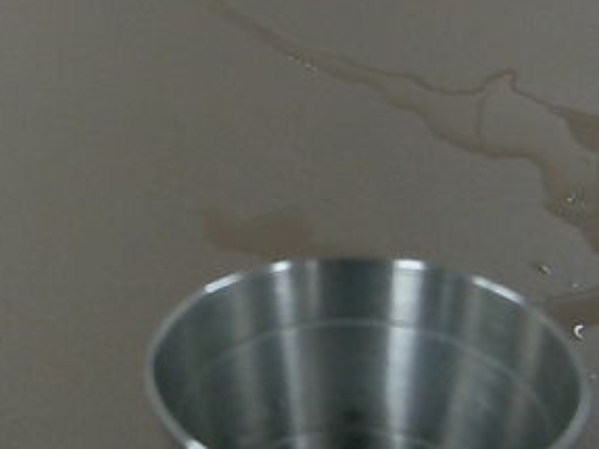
how much deeper in the frame is the spot at pixel 286,168 than the spot at pixel 159,316
(in meters) A rough figure will do.
0.05

The spot at pixel 201,159: more than 0.1 m from the lens or not? (yes/no)
Yes

how far away is the spot at pixel 220,130 from the camera in this shot
(in meters) A rough figure will do.
0.35

Work out how far the spot at pixel 138,120 is from the spot at pixel 159,316. (in meters) A rough figure will do.
0.10

Roughly how far is the spot at pixel 201,159 from the spot at pixel 220,130 in the actual scene? (in meters) A rough figure will do.
0.02

Check whether the distance from the camera to the spot at pixel 138,120 is below 0.16 m. (yes/no)
No

Which object lies further away from the lens, the spot at pixel 53,391 or the spot at pixel 581,134?
spot at pixel 581,134

In the actual world, the spot at pixel 581,134 is how far from the spot at pixel 286,168? (in meters) A rough figure will do.
0.11

